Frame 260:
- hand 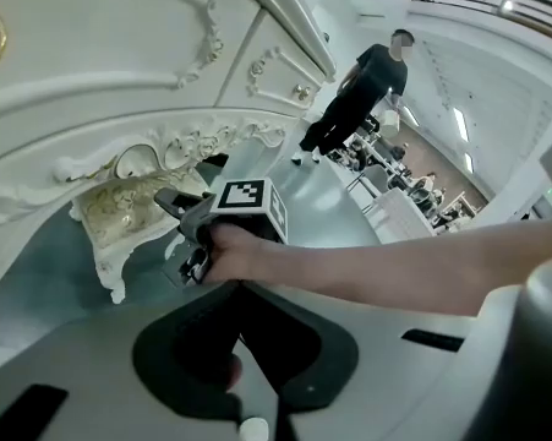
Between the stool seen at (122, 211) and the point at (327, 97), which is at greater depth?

The point at (327, 97)

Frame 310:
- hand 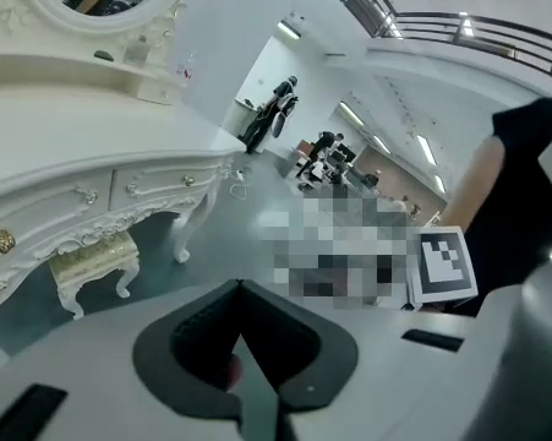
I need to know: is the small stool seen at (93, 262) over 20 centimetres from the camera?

Yes

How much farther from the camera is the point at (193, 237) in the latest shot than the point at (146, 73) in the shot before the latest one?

108.2 centimetres

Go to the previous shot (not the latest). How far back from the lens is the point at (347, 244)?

About 154.0 centimetres

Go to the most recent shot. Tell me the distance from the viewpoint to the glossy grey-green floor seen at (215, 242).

About 127.2 centimetres

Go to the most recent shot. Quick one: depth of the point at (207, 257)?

About 113.7 centimetres

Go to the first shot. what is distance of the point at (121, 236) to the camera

About 23.4 centimetres

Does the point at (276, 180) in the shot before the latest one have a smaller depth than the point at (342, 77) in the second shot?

Yes

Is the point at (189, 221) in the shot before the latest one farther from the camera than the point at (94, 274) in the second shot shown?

No

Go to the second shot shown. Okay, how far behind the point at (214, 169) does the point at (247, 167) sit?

About 224.4 centimetres

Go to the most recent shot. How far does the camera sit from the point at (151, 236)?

About 94.9 centimetres

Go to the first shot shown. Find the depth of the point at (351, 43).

About 272.4 centimetres

